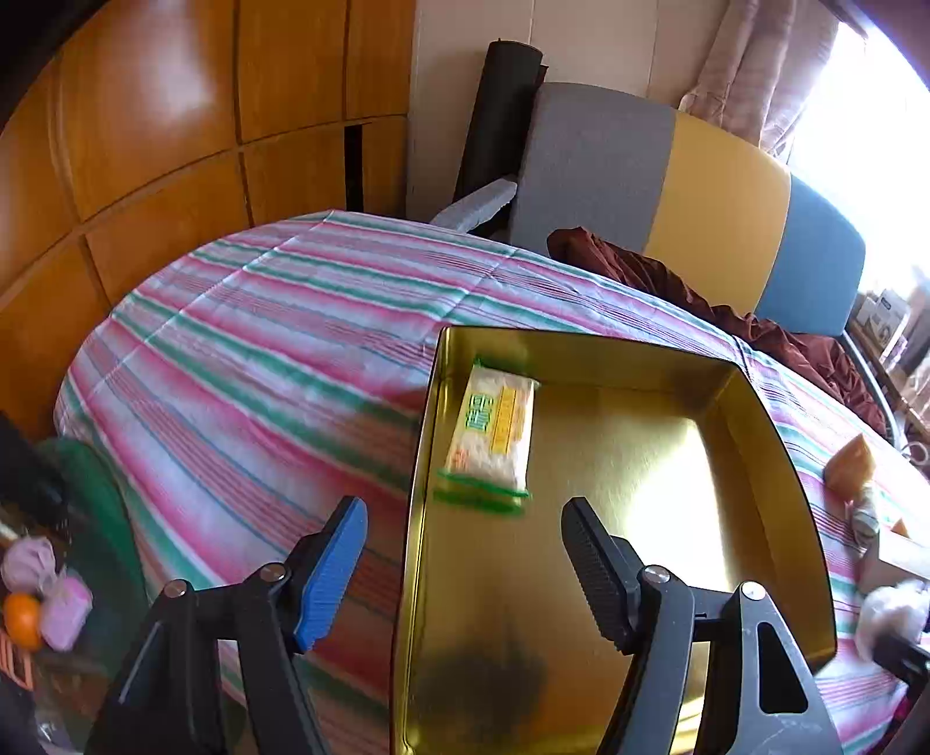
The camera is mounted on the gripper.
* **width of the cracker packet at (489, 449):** 5.0 cm.
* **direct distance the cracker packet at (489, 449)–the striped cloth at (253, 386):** 20.9 cm.
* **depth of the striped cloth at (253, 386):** 27.3 cm.
